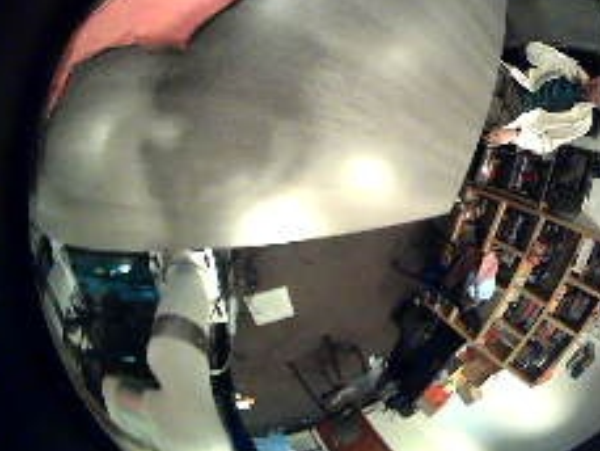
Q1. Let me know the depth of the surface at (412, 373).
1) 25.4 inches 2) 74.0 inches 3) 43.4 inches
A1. 2

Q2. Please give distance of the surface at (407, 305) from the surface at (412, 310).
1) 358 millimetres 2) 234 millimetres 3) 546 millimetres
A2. 2

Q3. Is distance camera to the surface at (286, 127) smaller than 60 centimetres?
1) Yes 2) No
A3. 1

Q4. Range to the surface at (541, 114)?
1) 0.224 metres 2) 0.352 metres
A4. 2

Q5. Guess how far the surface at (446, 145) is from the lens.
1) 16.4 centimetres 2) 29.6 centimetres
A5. 2

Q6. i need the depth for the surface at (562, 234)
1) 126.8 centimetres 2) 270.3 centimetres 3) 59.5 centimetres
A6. 3

